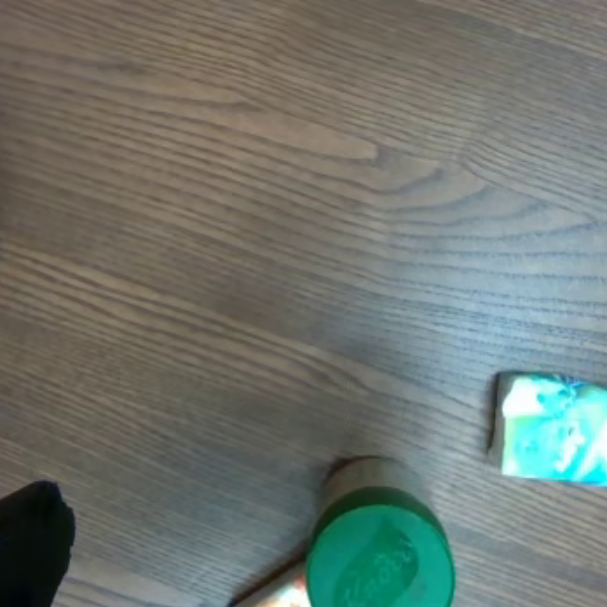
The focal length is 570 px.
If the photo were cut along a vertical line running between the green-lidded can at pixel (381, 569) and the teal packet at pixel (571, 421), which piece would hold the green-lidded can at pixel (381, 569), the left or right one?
left

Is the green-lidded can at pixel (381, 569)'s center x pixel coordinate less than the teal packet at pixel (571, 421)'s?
yes

